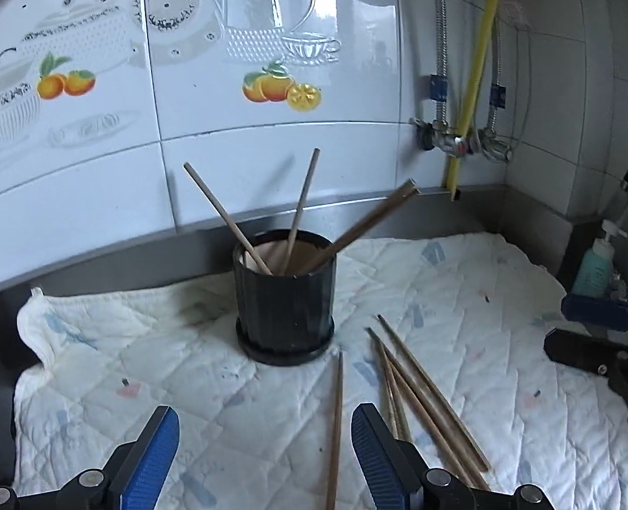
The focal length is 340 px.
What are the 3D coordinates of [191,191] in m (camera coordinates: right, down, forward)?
(-0.143, -0.080, 0.385)

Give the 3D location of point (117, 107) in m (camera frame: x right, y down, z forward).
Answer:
(-0.200, -0.171, 0.300)

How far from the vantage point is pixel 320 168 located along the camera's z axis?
0.454 meters

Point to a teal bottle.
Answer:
(596, 263)

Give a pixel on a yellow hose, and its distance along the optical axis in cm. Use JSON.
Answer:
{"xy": [475, 74], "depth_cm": 44.8}

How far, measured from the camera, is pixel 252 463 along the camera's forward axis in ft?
0.799

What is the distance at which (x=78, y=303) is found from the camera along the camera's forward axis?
0.329 metres

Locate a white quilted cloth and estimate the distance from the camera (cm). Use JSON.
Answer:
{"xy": [165, 395], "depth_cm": 29.8}

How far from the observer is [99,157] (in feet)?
1.025

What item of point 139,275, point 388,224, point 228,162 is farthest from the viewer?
point 388,224

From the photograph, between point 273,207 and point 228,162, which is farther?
point 273,207

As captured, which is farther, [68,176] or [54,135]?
[68,176]

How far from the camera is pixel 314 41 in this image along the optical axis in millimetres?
370

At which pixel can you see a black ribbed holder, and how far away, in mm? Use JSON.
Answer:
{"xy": [284, 301], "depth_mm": 317}

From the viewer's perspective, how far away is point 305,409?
30.0cm

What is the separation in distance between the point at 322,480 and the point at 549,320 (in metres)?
0.423

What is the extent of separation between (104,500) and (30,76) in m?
0.396

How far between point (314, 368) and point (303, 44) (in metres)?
0.385

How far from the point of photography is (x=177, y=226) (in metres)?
0.393

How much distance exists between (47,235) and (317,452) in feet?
1.244

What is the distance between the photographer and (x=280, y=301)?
0.316 m
